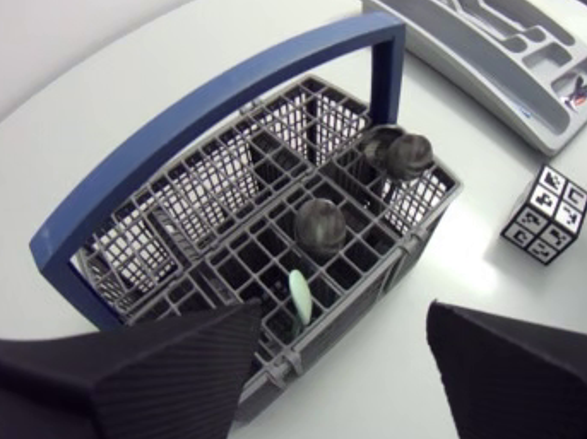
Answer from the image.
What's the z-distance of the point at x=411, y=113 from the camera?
~42.3 cm
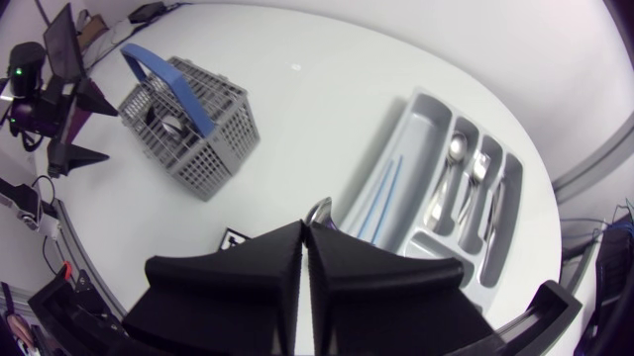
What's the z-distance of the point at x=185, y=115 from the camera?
~26.1 cm
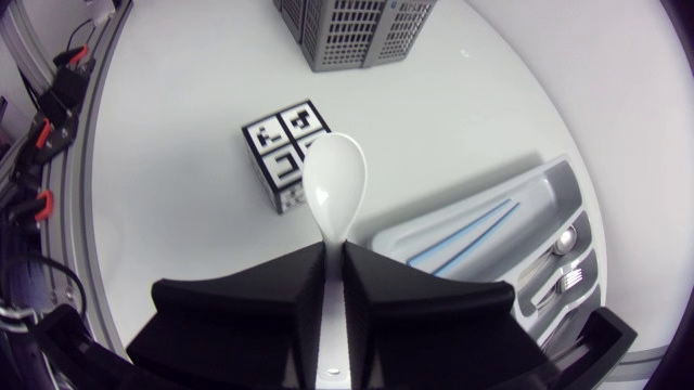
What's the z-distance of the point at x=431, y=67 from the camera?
~33.0 cm
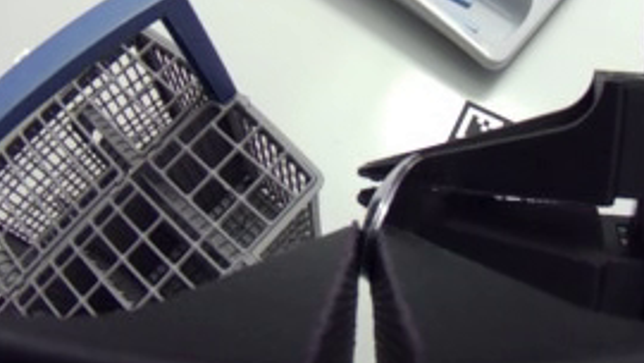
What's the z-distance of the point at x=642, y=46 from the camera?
~41.3 cm
